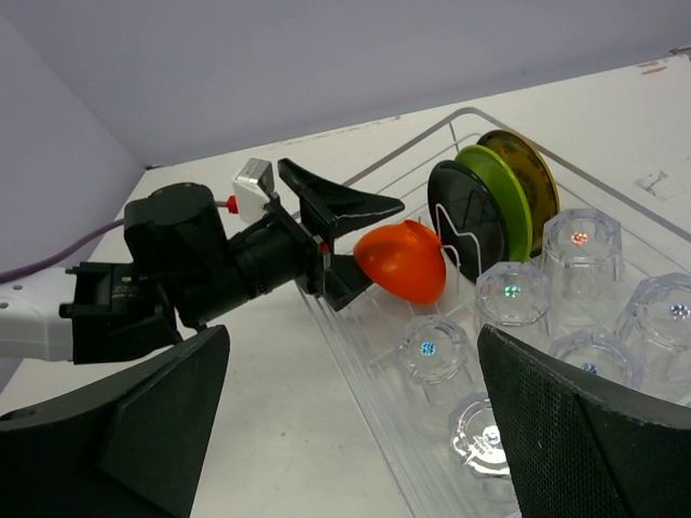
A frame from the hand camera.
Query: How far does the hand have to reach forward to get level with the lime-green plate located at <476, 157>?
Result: about 29.6 cm
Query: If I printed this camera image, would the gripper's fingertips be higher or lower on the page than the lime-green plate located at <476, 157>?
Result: lower
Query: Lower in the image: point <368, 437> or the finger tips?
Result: point <368, 437>
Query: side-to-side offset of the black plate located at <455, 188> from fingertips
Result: 11.2 cm to the right
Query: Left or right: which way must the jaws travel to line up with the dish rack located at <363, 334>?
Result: right
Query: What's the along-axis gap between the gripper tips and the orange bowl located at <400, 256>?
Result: about 20.3 cm
